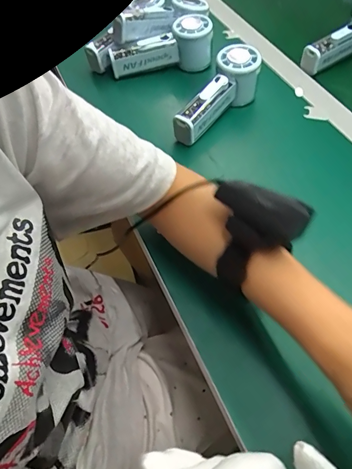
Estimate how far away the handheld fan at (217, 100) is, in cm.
48.8
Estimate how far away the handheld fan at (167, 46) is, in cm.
55.6
